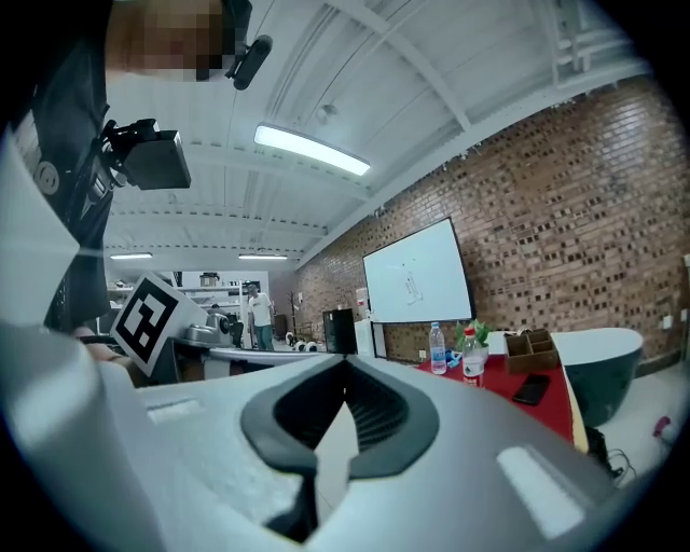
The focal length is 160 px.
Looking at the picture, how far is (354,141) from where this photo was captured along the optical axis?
64.55 inches

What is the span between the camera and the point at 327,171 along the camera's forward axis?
6.940ft

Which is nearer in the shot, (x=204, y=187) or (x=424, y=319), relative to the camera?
(x=424, y=319)

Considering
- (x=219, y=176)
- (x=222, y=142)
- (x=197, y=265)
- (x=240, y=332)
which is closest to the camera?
(x=222, y=142)

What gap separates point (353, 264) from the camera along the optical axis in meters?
2.888

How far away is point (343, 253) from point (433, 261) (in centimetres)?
195.2

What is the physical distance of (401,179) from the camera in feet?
6.632

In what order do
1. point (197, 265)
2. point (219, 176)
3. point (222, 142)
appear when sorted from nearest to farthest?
point (222, 142) → point (219, 176) → point (197, 265)

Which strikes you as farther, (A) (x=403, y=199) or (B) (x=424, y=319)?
(A) (x=403, y=199)

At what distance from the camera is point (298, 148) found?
49.11 inches

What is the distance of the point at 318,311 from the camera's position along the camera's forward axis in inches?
156.16

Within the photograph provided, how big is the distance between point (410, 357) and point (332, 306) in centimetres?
190.9

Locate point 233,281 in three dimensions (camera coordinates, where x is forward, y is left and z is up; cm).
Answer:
(451.9, 355.6, -22.6)

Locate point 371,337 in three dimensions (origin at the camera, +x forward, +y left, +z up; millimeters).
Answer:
(2068, -333, -843)

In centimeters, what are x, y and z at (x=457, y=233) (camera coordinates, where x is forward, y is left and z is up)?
(147.2, -115.7, 43.1)

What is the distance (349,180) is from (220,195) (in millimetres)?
2073

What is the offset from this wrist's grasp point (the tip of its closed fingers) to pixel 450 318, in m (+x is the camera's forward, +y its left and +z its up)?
(1.169, -0.927, -0.337)

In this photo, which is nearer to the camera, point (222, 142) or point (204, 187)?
point (222, 142)

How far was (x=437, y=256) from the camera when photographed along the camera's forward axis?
1.388m

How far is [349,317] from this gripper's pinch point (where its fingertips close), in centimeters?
289.8

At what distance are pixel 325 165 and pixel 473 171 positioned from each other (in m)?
1.829

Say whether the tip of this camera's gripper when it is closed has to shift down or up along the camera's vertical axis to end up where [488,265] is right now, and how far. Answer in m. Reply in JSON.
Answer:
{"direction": "up", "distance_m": 0.137}

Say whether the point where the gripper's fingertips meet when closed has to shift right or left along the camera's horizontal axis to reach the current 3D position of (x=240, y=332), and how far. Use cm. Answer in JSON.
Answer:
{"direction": "left", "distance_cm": 182.2}

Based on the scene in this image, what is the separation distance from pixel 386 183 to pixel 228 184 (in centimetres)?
237.2

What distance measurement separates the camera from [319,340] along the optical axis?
10.353 ft

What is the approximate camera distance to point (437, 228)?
1377mm

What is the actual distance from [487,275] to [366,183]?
2.180m
